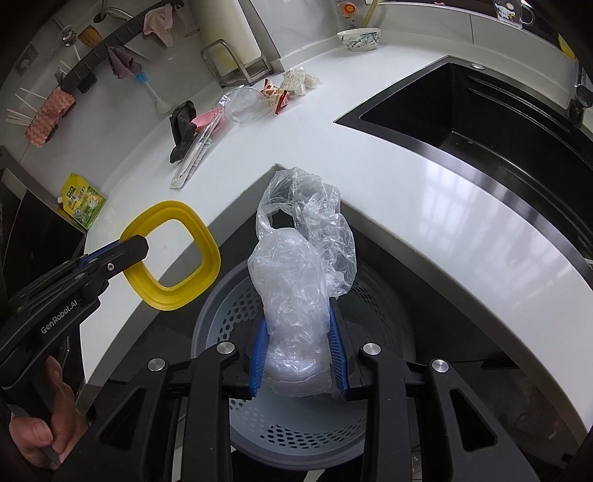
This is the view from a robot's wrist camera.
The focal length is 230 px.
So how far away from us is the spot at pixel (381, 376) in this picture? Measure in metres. 0.062
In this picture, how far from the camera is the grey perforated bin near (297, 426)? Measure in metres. 0.260
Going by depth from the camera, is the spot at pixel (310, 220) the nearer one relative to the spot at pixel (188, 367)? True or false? false
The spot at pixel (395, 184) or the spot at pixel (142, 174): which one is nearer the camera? spot at pixel (395, 184)
